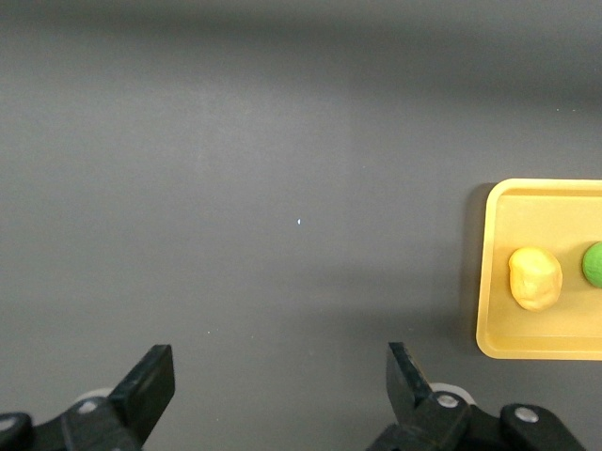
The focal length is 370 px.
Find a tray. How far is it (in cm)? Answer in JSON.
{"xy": [555, 215], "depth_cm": 53.7}
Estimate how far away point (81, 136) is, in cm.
53.1
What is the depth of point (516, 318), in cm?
55.5
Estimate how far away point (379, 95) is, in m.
0.524
